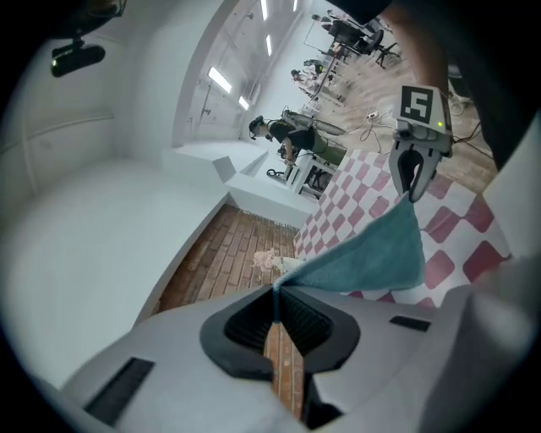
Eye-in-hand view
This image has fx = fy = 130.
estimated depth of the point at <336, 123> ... 2504 mm
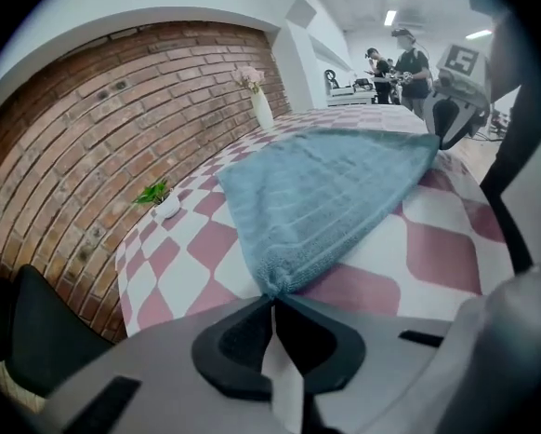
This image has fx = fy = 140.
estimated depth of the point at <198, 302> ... 129 mm
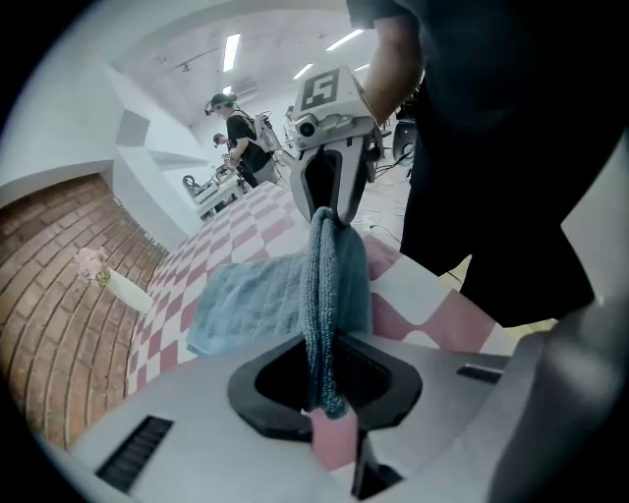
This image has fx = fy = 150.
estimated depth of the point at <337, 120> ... 132 mm
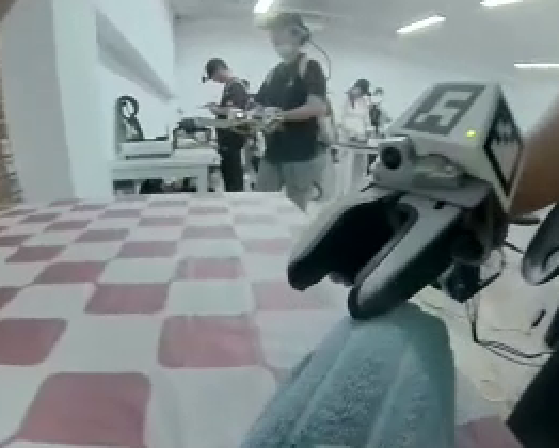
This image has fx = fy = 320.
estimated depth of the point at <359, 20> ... 4928 mm
